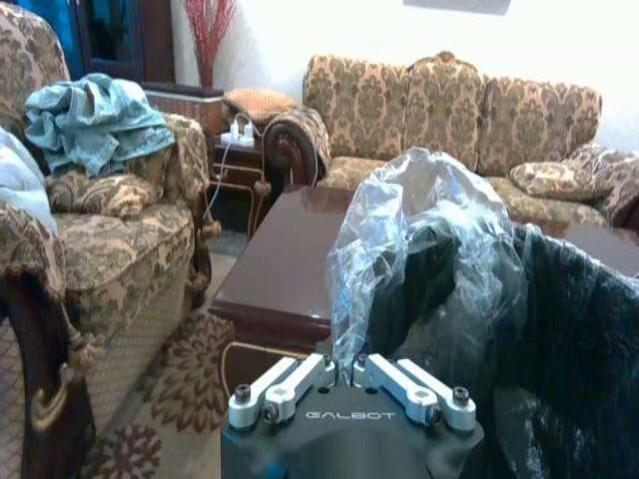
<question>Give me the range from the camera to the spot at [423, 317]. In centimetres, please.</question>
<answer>It's 21.1 centimetres away.</answer>
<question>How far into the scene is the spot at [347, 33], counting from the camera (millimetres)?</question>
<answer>2502 millimetres from the camera.</answer>
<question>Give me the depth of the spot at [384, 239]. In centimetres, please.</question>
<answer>About 19.4 centimetres.</answer>
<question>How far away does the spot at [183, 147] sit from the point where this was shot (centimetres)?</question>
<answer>About 136.0 centimetres.</answer>
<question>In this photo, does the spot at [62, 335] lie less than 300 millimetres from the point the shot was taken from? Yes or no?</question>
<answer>no</answer>
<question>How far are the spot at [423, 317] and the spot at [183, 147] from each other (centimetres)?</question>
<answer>Around 136.6 centimetres.</answer>
